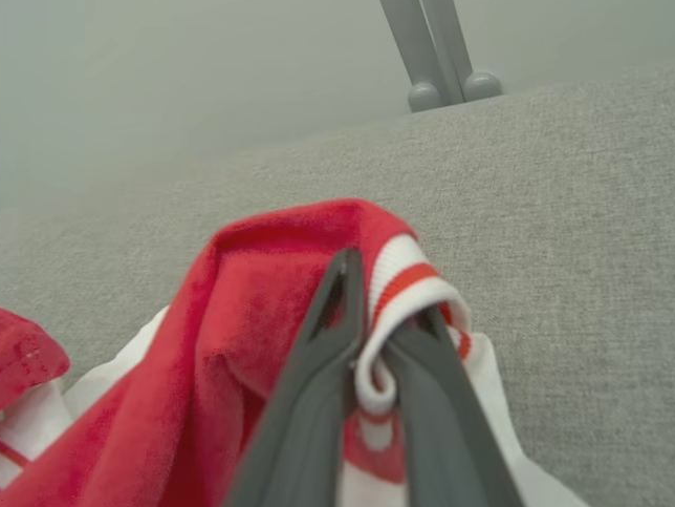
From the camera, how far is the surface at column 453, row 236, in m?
0.198
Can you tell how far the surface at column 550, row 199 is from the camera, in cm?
19.2
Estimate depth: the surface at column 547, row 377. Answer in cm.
14.3
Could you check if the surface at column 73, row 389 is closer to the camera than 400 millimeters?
yes
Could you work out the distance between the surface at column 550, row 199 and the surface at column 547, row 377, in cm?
7.7
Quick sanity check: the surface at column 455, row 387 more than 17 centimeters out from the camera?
no
